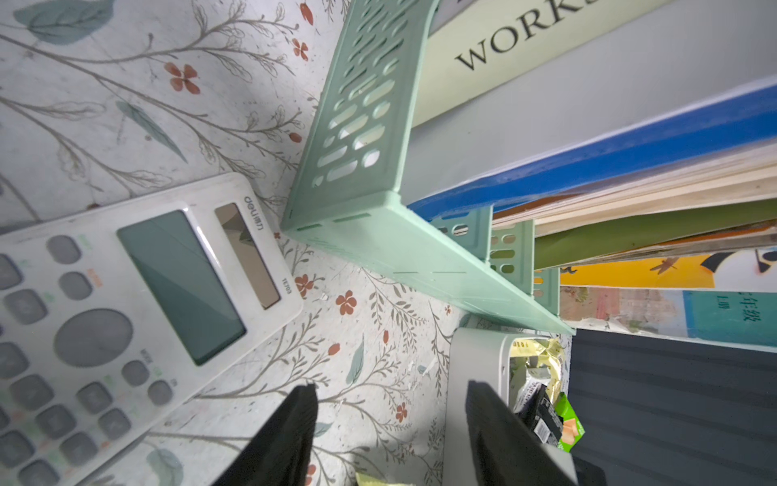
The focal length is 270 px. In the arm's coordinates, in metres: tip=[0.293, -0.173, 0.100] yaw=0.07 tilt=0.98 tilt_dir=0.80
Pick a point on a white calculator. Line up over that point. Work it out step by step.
White calculator: at (139, 295)
Spot straight below the gripper: (272, 352)
Error right in the picture ≈ -0.060 m
Error up in the picture ≈ 0.032 m
Picture right, in the arm's axes = (cos(yaw), sin(yaw)) = (cos(0.07), sin(0.07)) = (0.998, 0.070)
Picture up, in the arm's axes = (-sin(yaw), cos(yaw)) = (-0.070, 0.998)
Move = error right × picture right + error up × picture up = -0.060 × (0.998, 0.070) + 0.032 × (-0.070, 0.998) = (-0.062, 0.028) m
New position = tip + move = (0.293, -0.173) + (-0.062, 0.028) = (0.231, -0.145) m
Distance to move = √((-0.062)² + 0.028²) = 0.068 m
Already lined up (within 0.02 m)? 0.068 ≥ 0.02, so no
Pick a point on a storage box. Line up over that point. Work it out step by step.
Storage box: at (474, 361)
Spot straight below the gripper: (272, 352)
Error right in the picture ≈ 0.183 m
Error up in the picture ≈ -0.037 m
Picture right, in the arm's axes = (cos(yaw), sin(yaw)) = (cos(0.07), sin(0.07)) = (0.998, 0.070)
Picture up, in the arm's axes = (-sin(yaw), cos(yaw)) = (-0.070, 0.998)
Move = error right × picture right + error up × picture up = 0.183 × (0.998, 0.070) + (-0.037) × (-0.070, 0.998) = (0.185, -0.024) m
New position = tip + move = (0.293, -0.173) + (0.185, -0.024) = (0.478, -0.197) m
Distance to move = √(0.185² + (-0.024)²) = 0.187 m
Already lined up (within 0.02 m)? 0.187 ≥ 0.02, so no
